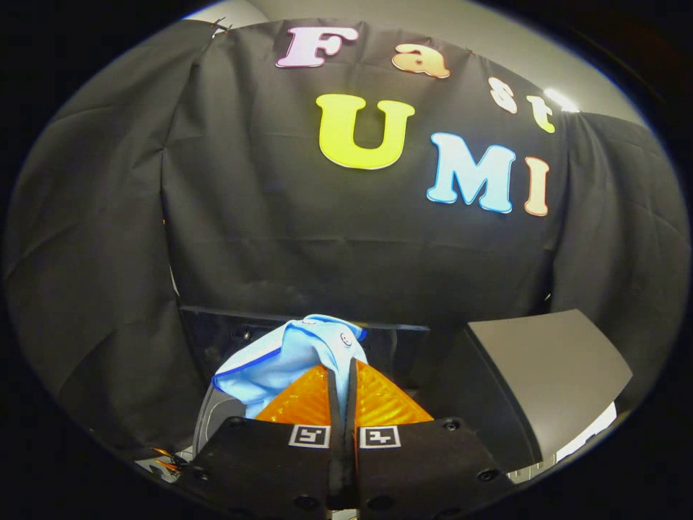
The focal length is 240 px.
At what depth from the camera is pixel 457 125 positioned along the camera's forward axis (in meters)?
0.656

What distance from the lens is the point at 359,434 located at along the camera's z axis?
59 mm

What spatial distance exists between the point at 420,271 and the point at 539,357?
25.10 inches

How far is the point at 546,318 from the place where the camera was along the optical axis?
0.309m

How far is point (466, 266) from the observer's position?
849 millimetres

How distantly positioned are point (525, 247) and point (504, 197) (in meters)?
0.280

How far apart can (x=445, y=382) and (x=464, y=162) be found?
793mm

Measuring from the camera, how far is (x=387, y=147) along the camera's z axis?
2.290 feet

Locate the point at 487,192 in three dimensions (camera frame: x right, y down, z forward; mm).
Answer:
(532, -300, 747)

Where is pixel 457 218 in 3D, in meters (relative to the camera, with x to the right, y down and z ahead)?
(0.402, -0.177, 0.783)

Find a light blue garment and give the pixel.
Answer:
[289, 357]

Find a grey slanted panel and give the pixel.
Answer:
[549, 361]

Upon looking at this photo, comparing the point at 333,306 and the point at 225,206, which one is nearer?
the point at 225,206

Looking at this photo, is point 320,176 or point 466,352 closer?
point 466,352

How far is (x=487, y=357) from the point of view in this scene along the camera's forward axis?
0.249 metres

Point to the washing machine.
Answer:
[215, 422]

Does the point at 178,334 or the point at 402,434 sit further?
the point at 178,334

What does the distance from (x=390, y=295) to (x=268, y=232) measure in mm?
512

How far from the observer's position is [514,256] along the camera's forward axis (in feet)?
2.743

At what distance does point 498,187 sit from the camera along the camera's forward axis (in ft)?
2.417
